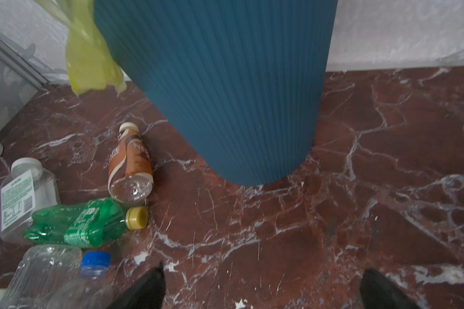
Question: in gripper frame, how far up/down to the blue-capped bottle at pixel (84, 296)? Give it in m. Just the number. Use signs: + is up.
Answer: -0.152

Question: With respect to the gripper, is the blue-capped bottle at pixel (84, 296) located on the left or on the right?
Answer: left

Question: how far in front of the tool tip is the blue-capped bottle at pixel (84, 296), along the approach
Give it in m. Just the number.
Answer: 0.087

